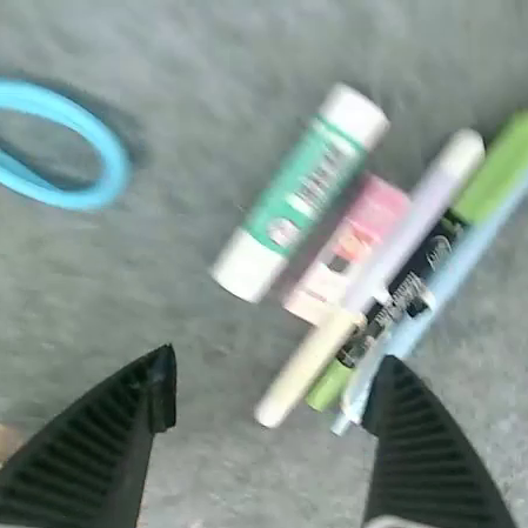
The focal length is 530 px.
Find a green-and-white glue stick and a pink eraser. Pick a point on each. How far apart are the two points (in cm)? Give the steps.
Green-and-white glue stick: pixel (301, 194), depth ≈ 18.9 cm
Pink eraser: pixel (353, 240), depth ≈ 19.6 cm
Offset across the image ≈ 2.6 cm
Depth offset = 19.6 - 18.9 = 0.7 cm
Total distance = √(offset across the image² + depth offset²) = √(2.6² + 0.7²) = 2.7 cm
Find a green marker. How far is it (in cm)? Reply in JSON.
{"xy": [467, 206], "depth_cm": 19.8}
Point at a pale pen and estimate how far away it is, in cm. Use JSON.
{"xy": [385, 269], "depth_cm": 20.3}
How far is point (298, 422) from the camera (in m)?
0.243
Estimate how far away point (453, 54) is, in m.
0.187
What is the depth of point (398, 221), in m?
0.198
